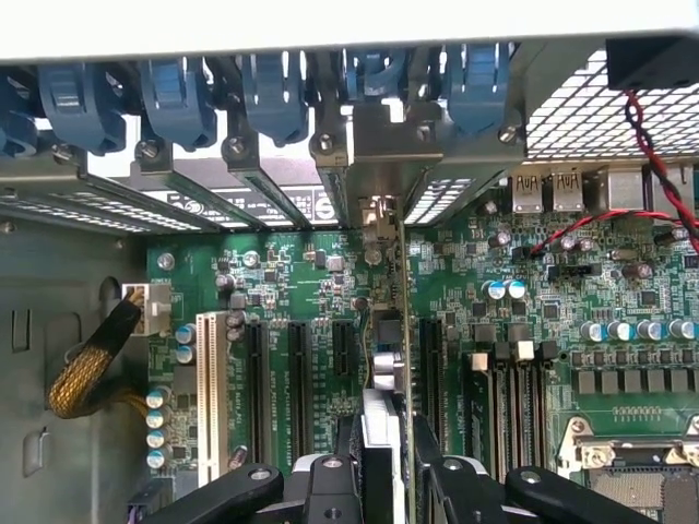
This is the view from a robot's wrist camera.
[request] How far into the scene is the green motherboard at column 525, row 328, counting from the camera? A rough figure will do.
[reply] Estimated at 20cm.
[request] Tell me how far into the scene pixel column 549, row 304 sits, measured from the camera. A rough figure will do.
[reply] It's 20cm away.
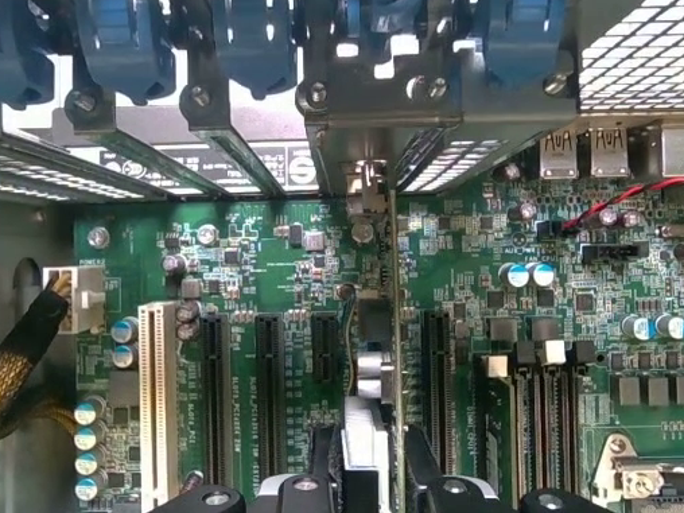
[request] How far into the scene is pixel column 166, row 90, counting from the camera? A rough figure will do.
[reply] Estimated at 9cm.
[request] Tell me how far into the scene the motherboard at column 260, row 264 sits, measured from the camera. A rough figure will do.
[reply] It's 20cm away.
